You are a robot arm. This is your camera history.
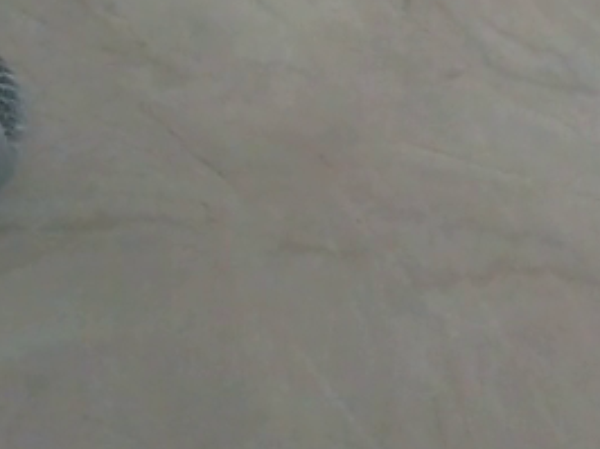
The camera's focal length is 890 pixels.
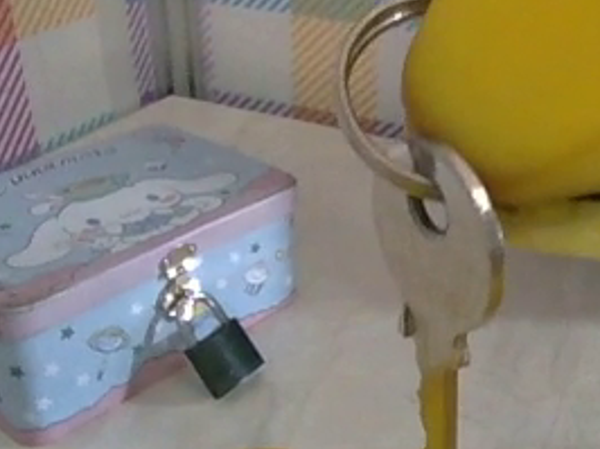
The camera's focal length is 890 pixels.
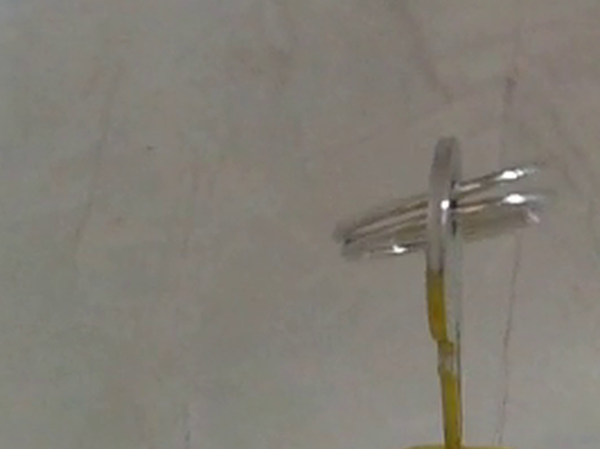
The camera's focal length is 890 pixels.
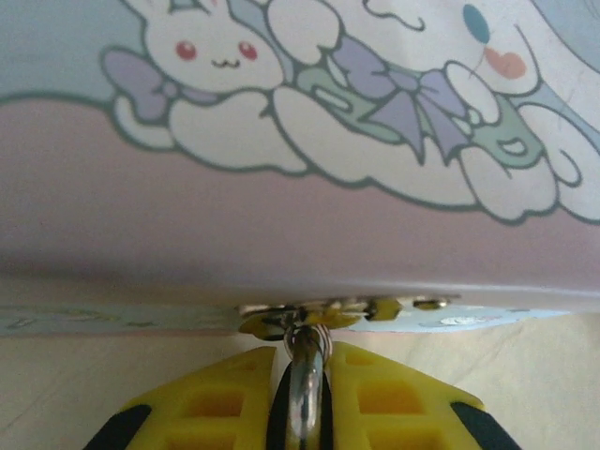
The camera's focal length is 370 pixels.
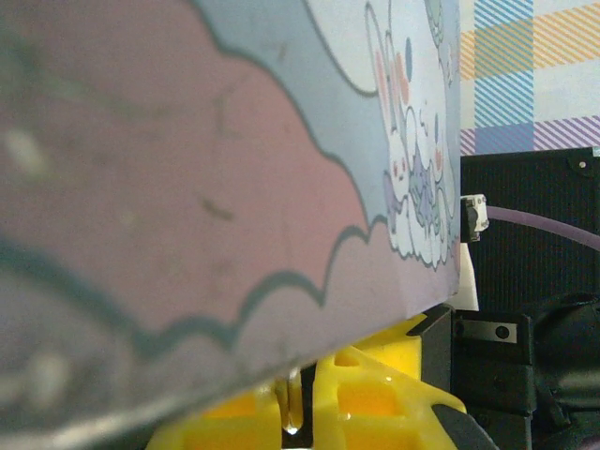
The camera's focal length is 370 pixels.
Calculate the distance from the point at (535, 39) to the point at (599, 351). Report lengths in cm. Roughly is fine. 60
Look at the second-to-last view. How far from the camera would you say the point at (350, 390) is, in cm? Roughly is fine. 7
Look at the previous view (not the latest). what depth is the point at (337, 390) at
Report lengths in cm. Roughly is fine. 7
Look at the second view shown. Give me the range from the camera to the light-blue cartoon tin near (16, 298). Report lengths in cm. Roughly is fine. 40
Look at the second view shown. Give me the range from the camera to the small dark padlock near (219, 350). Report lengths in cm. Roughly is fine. 45
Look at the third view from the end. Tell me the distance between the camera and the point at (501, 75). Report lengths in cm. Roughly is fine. 22
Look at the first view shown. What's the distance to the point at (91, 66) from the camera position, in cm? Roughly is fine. 32
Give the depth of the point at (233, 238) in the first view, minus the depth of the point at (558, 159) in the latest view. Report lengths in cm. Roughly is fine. -13
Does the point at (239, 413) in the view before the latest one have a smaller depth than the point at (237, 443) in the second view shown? yep
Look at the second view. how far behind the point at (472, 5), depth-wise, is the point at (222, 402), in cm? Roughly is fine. 38
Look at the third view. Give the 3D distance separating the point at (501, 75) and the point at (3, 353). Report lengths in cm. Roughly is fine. 15
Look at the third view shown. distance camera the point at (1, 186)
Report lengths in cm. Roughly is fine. 27
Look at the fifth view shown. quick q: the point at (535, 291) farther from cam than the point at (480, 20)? nope
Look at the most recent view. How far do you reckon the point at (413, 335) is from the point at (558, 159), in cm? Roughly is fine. 42
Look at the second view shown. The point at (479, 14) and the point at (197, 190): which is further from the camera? point at (197, 190)
